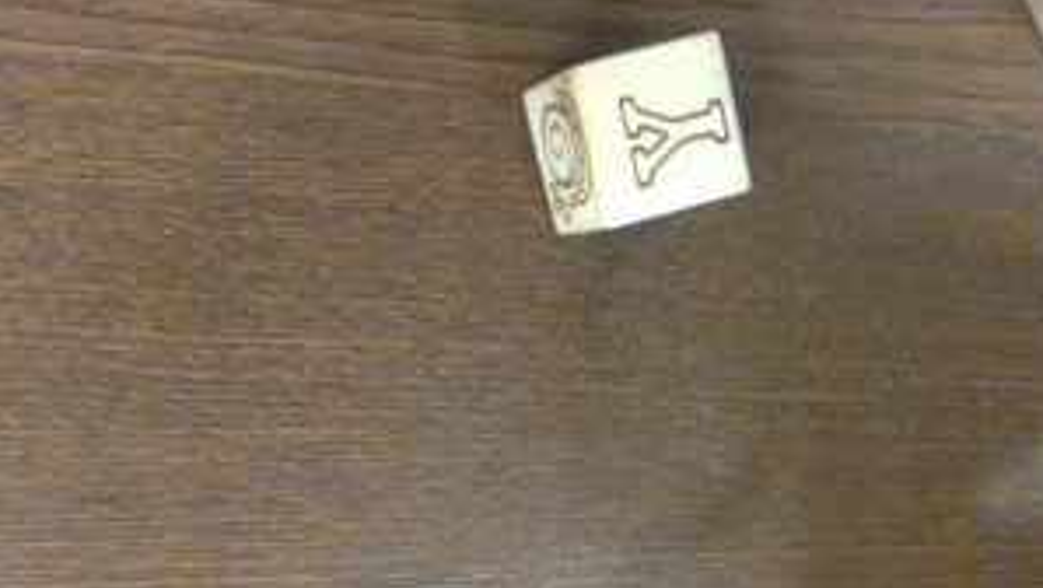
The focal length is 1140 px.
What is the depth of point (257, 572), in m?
0.235
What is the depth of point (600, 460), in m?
0.244
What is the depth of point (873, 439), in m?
0.253
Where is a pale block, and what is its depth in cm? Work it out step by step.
Location: (635, 124)
Edges: (541, 160), (735, 111)
Apparent span = √((735 − 541)² + (160 − 111)²) = 200 px
True span ≈ 3.7 cm
Depth = focal length × true span ÷ apparent span = 1140 × 3.7 ÷ 200 = 21.1 cm
